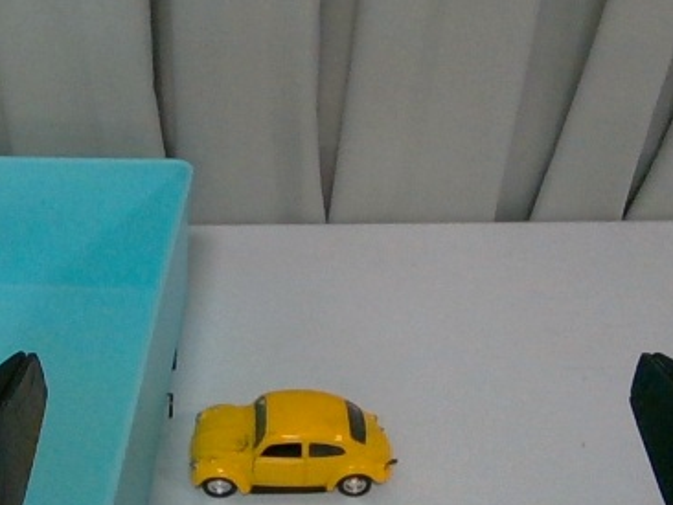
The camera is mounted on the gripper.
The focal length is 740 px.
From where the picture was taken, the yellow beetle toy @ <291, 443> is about 0.362m away.
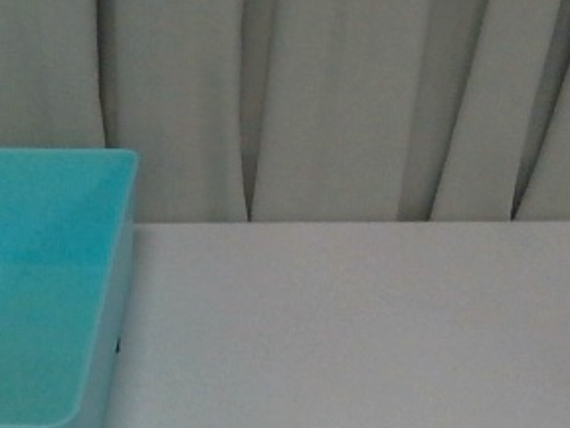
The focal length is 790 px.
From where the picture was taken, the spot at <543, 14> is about 0.630m away.
